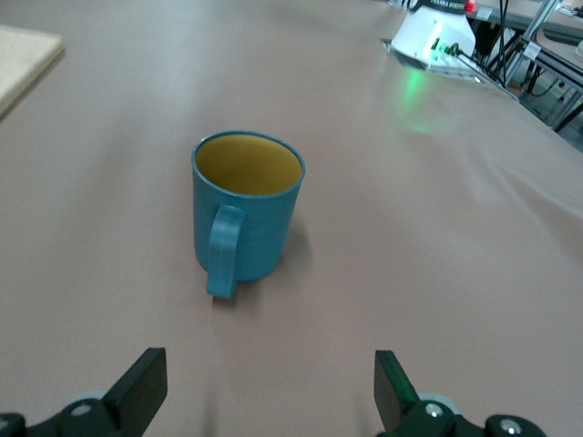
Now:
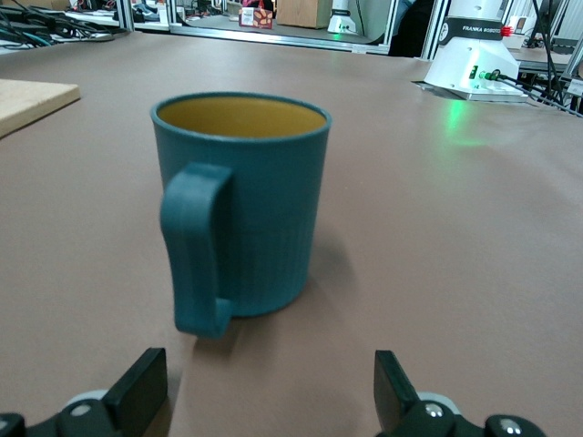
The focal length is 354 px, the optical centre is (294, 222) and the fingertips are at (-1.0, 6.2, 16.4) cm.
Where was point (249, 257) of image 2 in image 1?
[249, 252]
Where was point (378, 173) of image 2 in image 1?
[337, 158]
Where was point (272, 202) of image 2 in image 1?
[267, 224]
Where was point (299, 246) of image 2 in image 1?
[279, 242]
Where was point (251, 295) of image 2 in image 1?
[247, 271]
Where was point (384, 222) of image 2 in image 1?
[337, 208]
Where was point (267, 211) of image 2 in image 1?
[263, 229]
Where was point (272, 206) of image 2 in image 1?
[266, 226]
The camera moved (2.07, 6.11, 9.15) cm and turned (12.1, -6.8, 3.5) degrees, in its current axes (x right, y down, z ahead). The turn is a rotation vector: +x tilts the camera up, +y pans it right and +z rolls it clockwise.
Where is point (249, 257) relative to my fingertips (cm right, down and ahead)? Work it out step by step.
In image 1: (249, 252)
Lens distortion: small
Corrected for the turn = (249, 252) rotated by (-12.1, 6.8, -3.5) degrees = (295, 331)
Disparity in y = 331 - 257 = 74 px
Pixels from centre = 331 - 222 = 109 px
Depth = (focal length * move down - pixels from centre * move ahead) / disparity = (354 * 6.11 - 109 * 9.15) / 74 = (2162.94 - 997.35) / 74 = 1165.59 / 74 = 15.8 cm
Right of the camera = (x - centre x) * depth / focal length = (249 - 294) * 15.8 / 354 = -2.0 cm
Down from the camera = (y - centre y) * depth / focal length = (257 - 222) * 15.8 / 354 = 1.6 cm
From the fingertips = (right, down, depth) - fingertips = (-2.0, 1.6, 15.8) - (-1.0, 6.2, 16.4) = (-1.0, -4.6, -0.6) cm
Between the fingers? no
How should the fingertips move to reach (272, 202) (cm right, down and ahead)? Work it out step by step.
In image 1: (267, 224)
Lens distortion: small
Corrected for the turn = (267, 224) rotated by (-12.1, 6.8, -3.5) degrees = (312, 300)
Disparity in y = 300 - 202 = 98 px
Pixels from centre = 300 - 222 = 78 px
Depth = (focal length * move down - pixels from centre * move ahead) / disparity = (354 * 6.11 - 78 * 9.15) / 98 = (2162.94 - 713.7) / 98 = 1449.24 / 98 = 14.8 cm
Right of the camera = (x - centre x) * depth / focal length = (272 - 294) * 14.8 / 354 = -0.9 cm
Down from the camera = (y - centre y) * depth / focal length = (202 - 222) * 14.8 / 354 = -0.8 cm
From the fingertips = (right, down, depth) - fingertips = (-0.9, -0.8, 14.8) - (-1.0, 6.2, 16.4) = (0.1, -7.0, -1.6) cm
Between the fingers? no
